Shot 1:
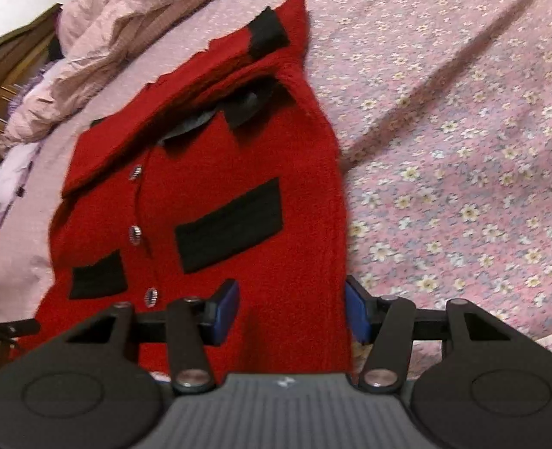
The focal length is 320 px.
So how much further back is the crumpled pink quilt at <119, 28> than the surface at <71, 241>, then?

The crumpled pink quilt at <119, 28> is farther by 29.1 centimeters.

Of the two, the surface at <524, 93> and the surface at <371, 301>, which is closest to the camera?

The surface at <371, 301> is closer.

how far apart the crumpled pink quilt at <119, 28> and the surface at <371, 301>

That's roughly 90.1 centimeters.

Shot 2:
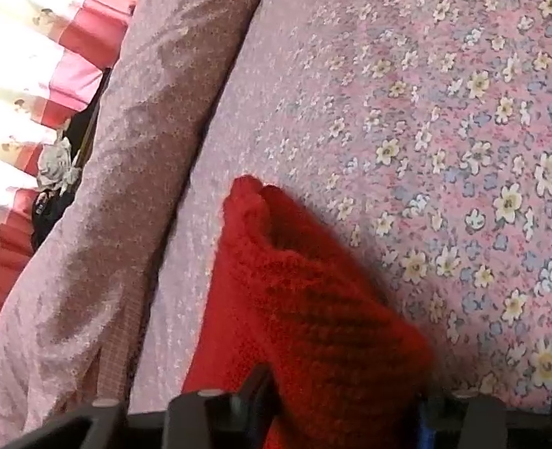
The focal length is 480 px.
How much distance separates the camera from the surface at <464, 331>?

It's about 13.4 centimeters away.

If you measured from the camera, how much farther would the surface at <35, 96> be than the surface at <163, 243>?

Looks like 176.3 centimeters.

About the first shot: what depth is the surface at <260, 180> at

Its depth is about 24.4 centimeters.

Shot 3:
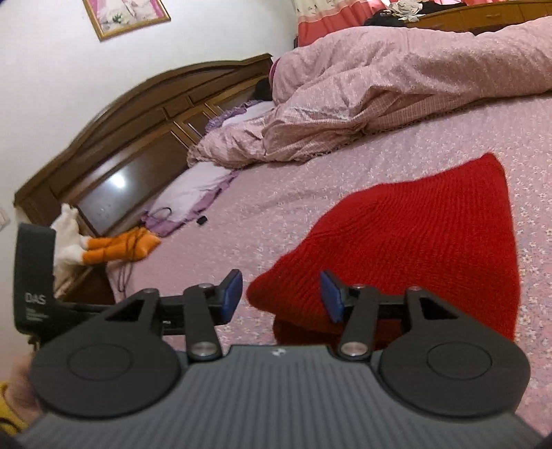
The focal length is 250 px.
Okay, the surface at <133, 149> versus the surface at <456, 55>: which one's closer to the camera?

The surface at <456, 55> is nearer.

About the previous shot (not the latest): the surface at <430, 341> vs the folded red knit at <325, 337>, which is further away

That would be the surface at <430, 341>.

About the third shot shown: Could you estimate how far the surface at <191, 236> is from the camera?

Estimated at 65.7 centimeters.

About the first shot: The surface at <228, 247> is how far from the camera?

Its depth is about 24.4 centimeters.

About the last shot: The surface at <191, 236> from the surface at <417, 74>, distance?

Straight line: 70.8 centimeters.

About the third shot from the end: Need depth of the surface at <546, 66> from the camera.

Approximately 15.6 centimeters.

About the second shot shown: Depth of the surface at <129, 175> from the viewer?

Somewhere near 65.7 centimeters.

